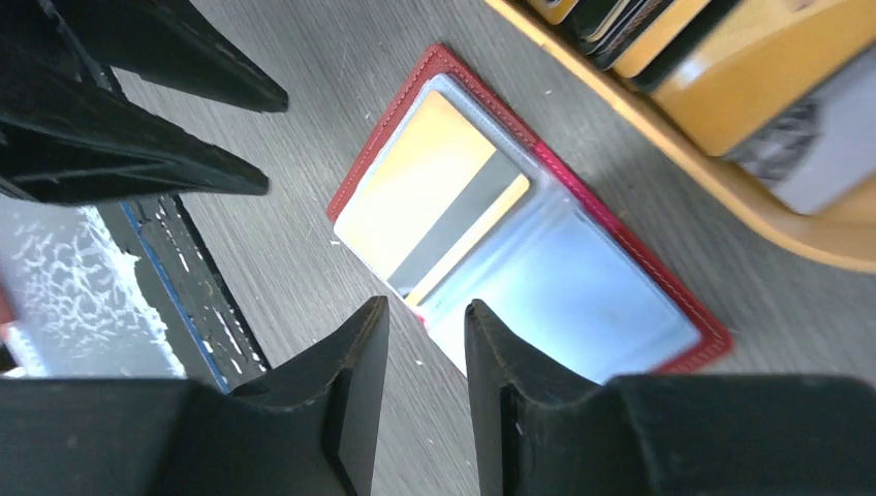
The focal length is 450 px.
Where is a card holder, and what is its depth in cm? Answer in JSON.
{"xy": [677, 350], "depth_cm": 15.8}
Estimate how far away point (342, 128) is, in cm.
21.9
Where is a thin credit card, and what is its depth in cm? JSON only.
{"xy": [445, 185], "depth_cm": 18.6}
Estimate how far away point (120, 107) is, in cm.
13.3
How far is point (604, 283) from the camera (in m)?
0.164
